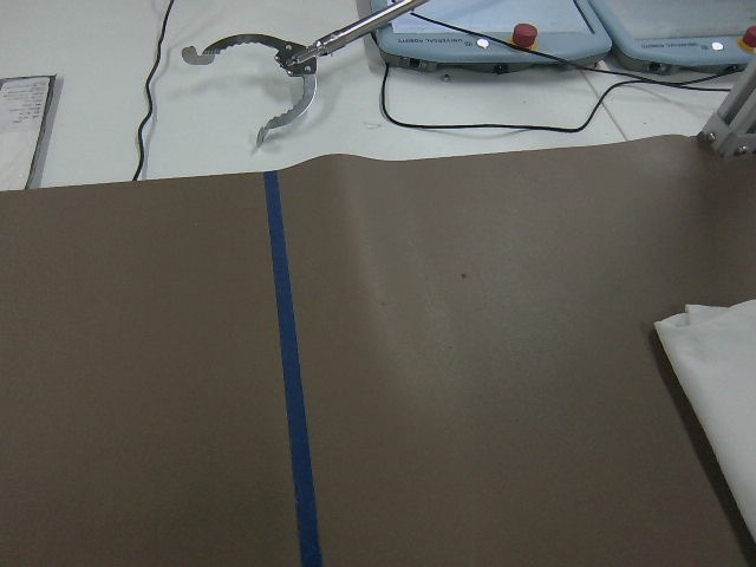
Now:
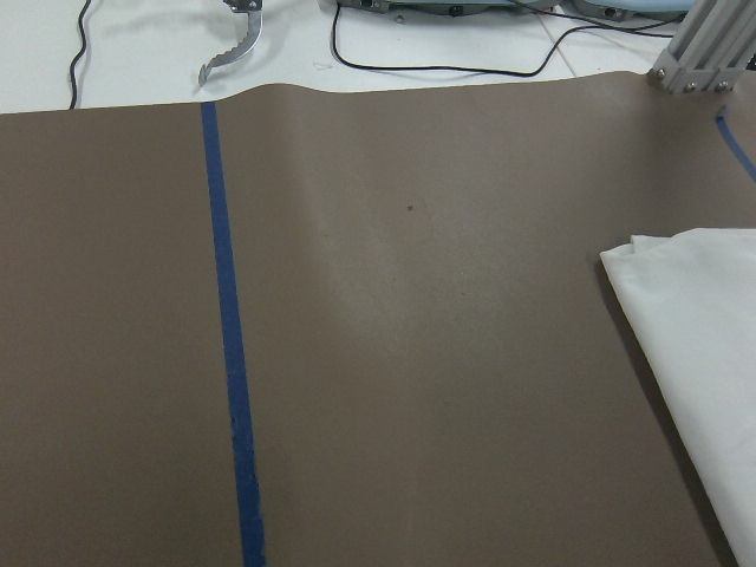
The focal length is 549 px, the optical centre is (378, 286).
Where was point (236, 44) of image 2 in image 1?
[292, 106]
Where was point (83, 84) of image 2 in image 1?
[149, 146]
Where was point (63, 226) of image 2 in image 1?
[138, 293]
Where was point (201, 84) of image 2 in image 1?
[258, 144]
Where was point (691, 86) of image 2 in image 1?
[742, 150]
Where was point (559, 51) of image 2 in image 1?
[604, 106]
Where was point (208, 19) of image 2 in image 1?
[265, 82]
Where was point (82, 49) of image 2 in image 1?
[148, 112]
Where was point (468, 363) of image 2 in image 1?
[524, 435]
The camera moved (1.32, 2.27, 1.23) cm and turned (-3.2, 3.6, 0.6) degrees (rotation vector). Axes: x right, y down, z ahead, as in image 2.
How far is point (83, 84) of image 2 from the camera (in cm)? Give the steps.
Match in image 1: (149, 146)
Lens distortion: small
Without the rotation = (149, 146) rotated by (3.2, -3.6, -0.6) degrees = (101, 111)
Disparity in y = 111 - 84 = 27 px
Pixels from centre = 111 - 286 = -175 px
Depth = (focal length * move down - pixels from centre * move ahead) / disparity = (549 * 2.27 - (-175) * 1.23) / 27 = (1246.23 - (-215.25)) / 27 = 1461.48 / 27 = 54.1 cm
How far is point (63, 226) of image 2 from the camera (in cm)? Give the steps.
Match in image 1: (138, 293)
Lens distortion: small
Without the rotation = (138, 293) rotated by (3.2, -3.6, -0.6) degrees = (95, 265)
Disparity in y = 265 - 226 = 39 px
Pixels from centre = 265 - 286 = -21 px
Depth = (focal length * move down - pixels from centre * move ahead) / disparity = (549 * 2.27 - (-21) * 1.23) / 39 = (1246.23 - (-25.83)) / 39 = 1272.06 / 39 = 32.6 cm
